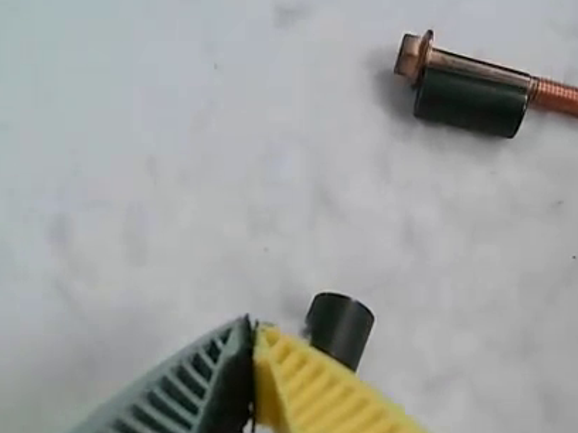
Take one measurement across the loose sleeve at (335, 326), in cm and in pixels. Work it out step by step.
True span ≈ 1.7 cm
Edges: (306, 315), (368, 340)
Apparent span = √((368 - 306)² + (340 - 315)²) = 67 px
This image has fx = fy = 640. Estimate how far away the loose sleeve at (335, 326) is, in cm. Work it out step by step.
Distance = focal length × true span / apparent span = 640 × 1.7 / 67 = 16.2 cm
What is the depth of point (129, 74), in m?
0.215
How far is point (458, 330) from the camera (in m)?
0.172
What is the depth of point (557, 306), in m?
0.176
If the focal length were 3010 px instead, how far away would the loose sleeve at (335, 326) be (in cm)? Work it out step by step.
Distance = focal length × true span / apparent span = 3010 × 1.7 / 67 = 76.4 cm
